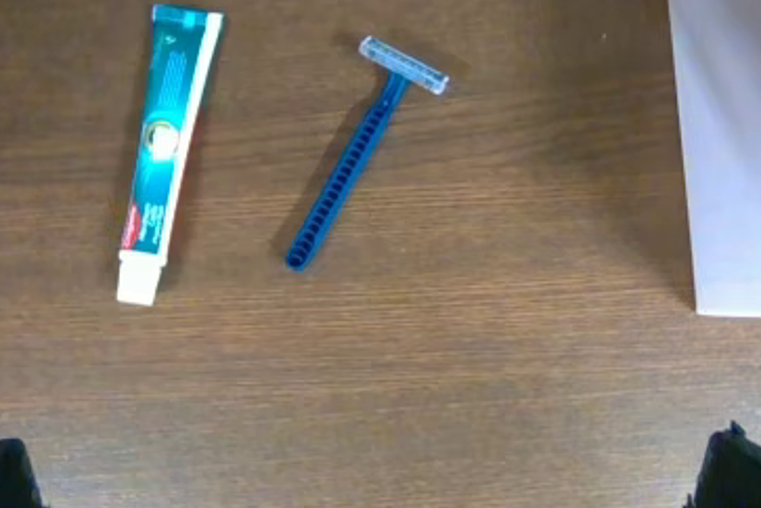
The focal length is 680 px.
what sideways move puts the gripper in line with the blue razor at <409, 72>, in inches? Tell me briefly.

Looks like 0.7 inches to the right.

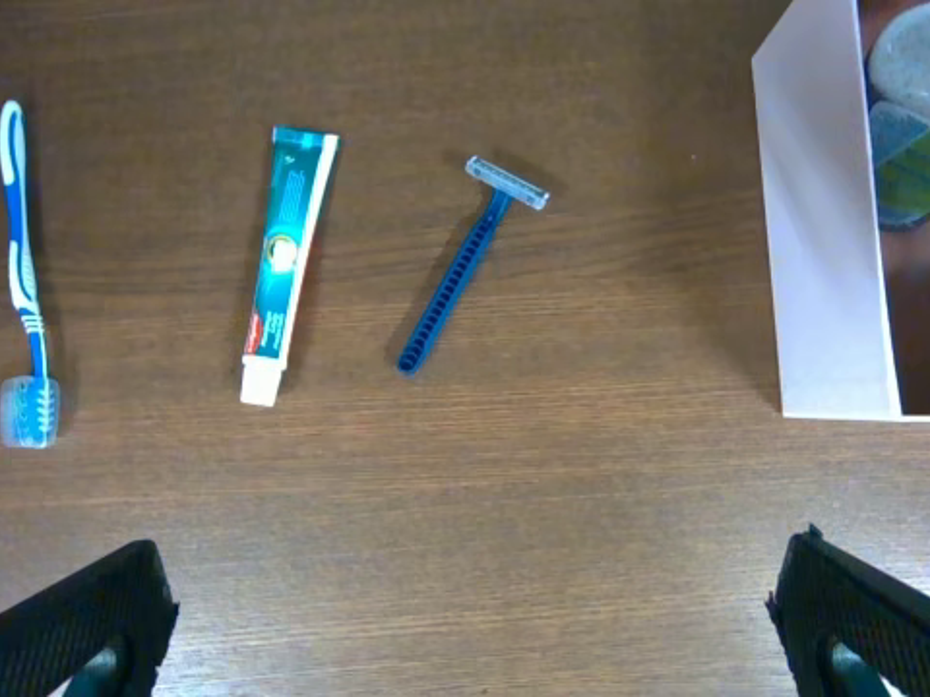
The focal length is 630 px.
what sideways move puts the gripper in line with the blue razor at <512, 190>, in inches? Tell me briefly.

Looks like 0.7 inches to the right.

